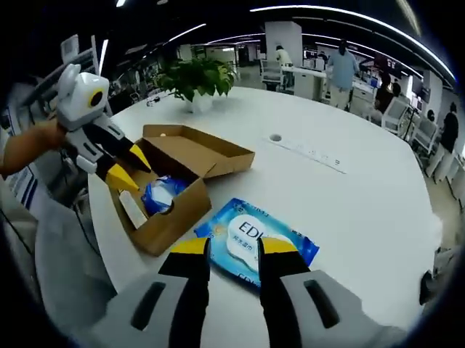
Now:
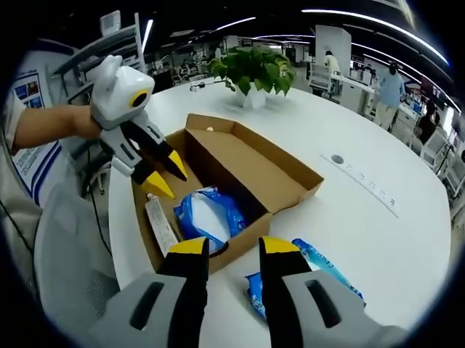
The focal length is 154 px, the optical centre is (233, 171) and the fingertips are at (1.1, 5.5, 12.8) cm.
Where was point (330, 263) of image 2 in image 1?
[265, 213]
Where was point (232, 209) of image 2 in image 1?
[180, 185]
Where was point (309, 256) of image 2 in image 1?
[246, 210]
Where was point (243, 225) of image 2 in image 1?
[184, 189]
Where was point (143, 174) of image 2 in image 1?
[105, 168]
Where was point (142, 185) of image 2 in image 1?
[106, 180]
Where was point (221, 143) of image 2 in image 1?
[172, 143]
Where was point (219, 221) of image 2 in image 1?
[171, 195]
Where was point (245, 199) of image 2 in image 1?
[187, 176]
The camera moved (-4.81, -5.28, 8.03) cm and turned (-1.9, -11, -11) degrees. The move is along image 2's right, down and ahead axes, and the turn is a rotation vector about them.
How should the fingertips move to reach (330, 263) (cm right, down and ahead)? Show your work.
Same point in image 1: (265, 213)
Lens distortion: too large to triangulate
Depth ≈ 15.3 cm
Right of the camera ≈ 13.5 cm
Down from the camera ≈ 12.9 cm
From the fingertips = (right, down, depth) - fingertips = (13.5, 12.9, 15.3) - (1.1, 5.5, 12.8) = (12.4, 7.4, 2.5) cm
Between the fingers? no
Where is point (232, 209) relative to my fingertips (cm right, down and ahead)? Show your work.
Same point in image 1: (180, 185)
Lens distortion: small
Corrected for the turn = (180, 185) rotated by (1.9, 11, 11) degrees = (210, 172)
Shift in y = 172 - 209 = -37 px
Pixels from centre = 172 - 171 = 1 px
Depth = (focal length * move down - pixels from centre * move ahead) / shift = (154 * (-5.28) - 1 * 8.03) / (-37) = (-813.12 - 8.03) / (-37) = -821.15 / (-37) = 22.2 cm
Right of the camera = (x - centre x) * depth / focal length = (232 - 233) * 22.2 / 154 = -0.1 cm
Down from the camera = (y - centre y) * depth / focal length = (209 - 171) * 22.2 / 154 = 5.5 cm
From the fingertips = (right, down, depth) - fingertips = (-0.1, 5.5, 22.2) - (1.1, 5.5, 12.8) = (-1.2, 0.0, 9.4) cm
Between the fingers? no
